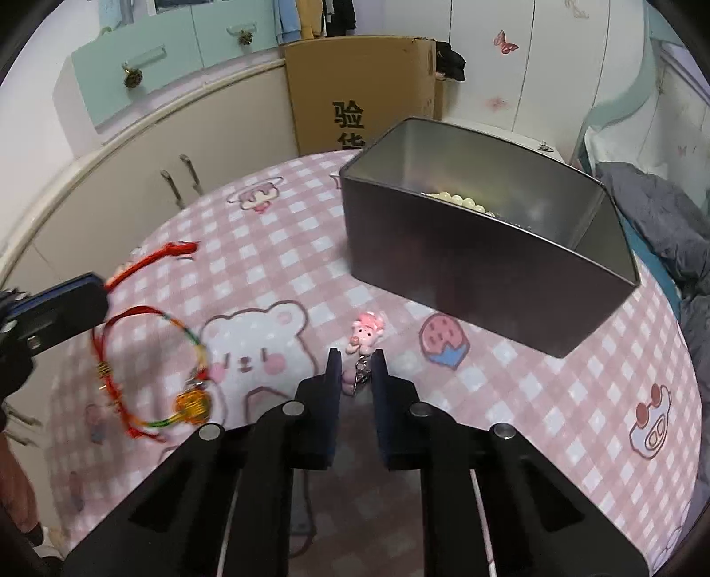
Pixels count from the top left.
Operator: Is point <362, 181> further back in the scene than point <376, 254>?
Robot: no
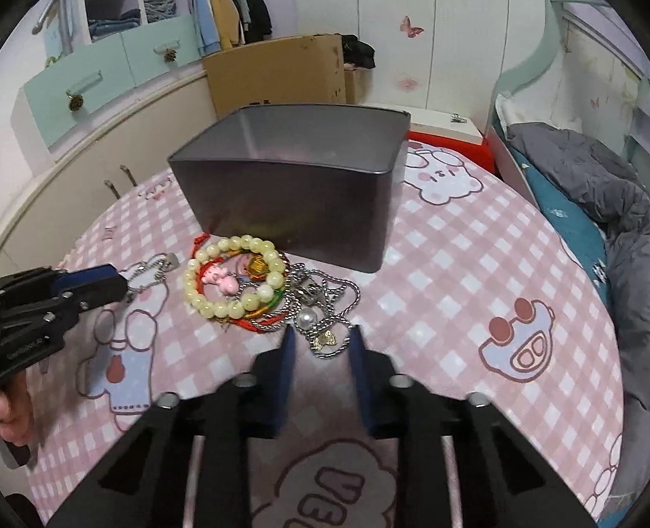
Operator: Is point <200, 88> further back in the scene than point <507, 152>?
Robot: no
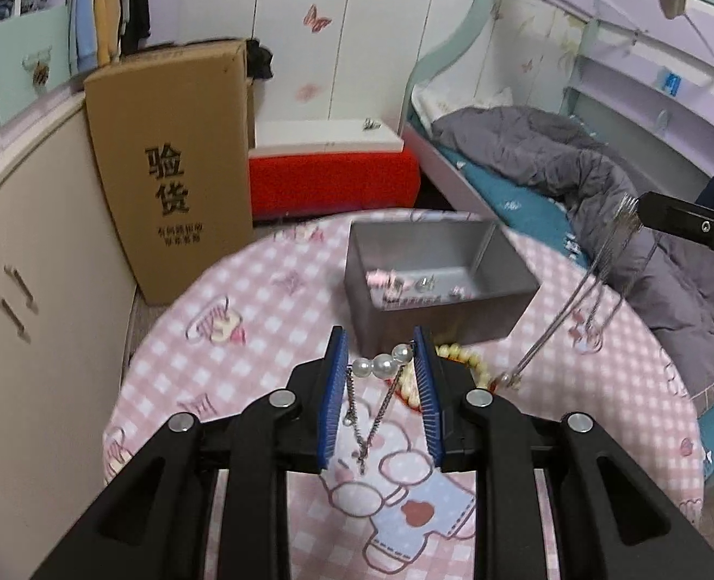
Operator: Is point <387, 33> further back in the scene than point <562, 293>?
Robot: yes
